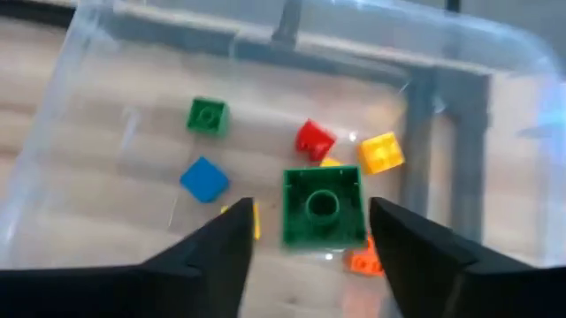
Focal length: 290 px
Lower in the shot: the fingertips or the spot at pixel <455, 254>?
In the shot, the spot at pixel <455, 254> appears lower than the fingertips.
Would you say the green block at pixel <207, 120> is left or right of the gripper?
Left, that's it.
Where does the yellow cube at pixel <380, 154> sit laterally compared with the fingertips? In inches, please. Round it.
About 3 inches right.
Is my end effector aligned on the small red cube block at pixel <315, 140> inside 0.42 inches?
No
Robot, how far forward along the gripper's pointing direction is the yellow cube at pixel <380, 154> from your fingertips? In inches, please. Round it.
6 inches.
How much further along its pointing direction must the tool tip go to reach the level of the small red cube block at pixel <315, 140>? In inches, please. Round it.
That'd be 6 inches.
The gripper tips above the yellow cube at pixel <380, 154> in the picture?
No.
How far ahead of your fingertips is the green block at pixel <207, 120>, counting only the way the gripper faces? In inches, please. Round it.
7 inches from the fingertips.
